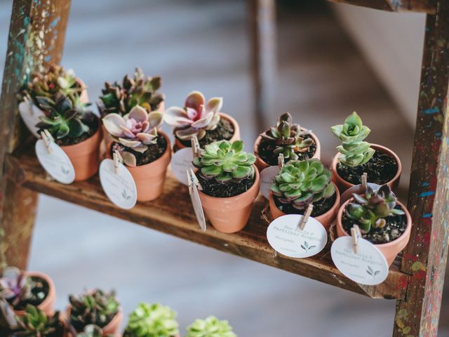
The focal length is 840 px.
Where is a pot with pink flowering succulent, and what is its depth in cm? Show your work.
Pixel: (141, 148)
Endpoints: (128, 114), (158, 196)
Size in the image = √((158 - 128)² + (196 - 114)²) = 87 px
Physical size ≈ 8.1 cm
Depth = focal length × physical size / size in the image = 840 × 8.1 / 87 = 78.2 cm
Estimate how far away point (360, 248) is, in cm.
66.3
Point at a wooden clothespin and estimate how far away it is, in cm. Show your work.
Pixel: (355, 238)
Endpoints: (355, 225), (356, 253)
Size in the image = √((356 - 355)² + (253 - 225)²) = 28 px
Physical size ≈ 2.2 cm
Depth = focal length × physical size / size in the image = 840 × 2.2 / 28 = 66.0 cm
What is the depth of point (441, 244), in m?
0.685
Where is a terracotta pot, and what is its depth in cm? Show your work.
Pixel: (382, 247)
Endpoints: (337, 220), (407, 243)
Size in the image = √((407 - 337)² + (243 - 220)²) = 74 px
Physical size ≈ 5.8 cm
Depth = focal length × physical size / size in the image = 840 × 5.8 / 74 = 65.8 cm
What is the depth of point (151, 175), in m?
0.785
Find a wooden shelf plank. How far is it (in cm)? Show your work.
Pixel: (188, 229)
Endpoints: (5, 168), (404, 291)
Size in the image = √((404 - 5)² + (291 - 168)²) = 418 px
Physical size ≈ 38.5 cm
Depth = focal length × physical size / size in the image = 840 × 38.5 / 418 = 77.4 cm
